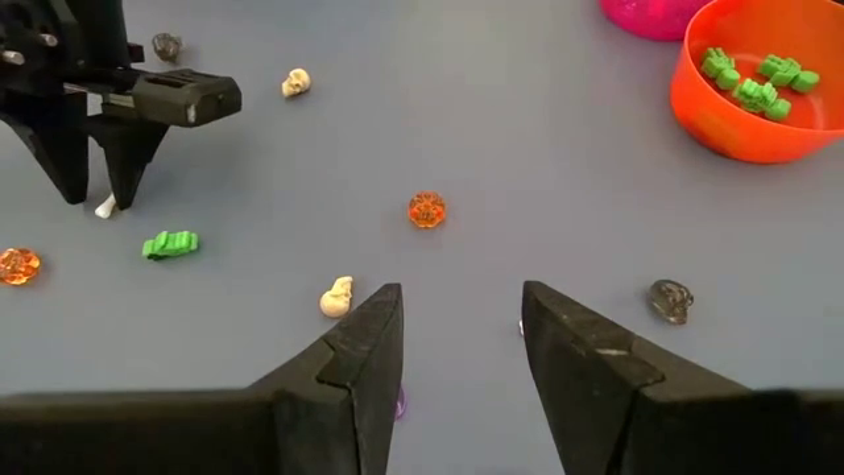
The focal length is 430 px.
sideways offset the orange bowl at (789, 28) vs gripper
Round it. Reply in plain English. Close to 24 centimeters right.
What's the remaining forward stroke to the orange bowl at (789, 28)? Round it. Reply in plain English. 22 centimeters.
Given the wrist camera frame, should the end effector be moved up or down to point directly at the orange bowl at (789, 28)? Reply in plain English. Camera frame says up.
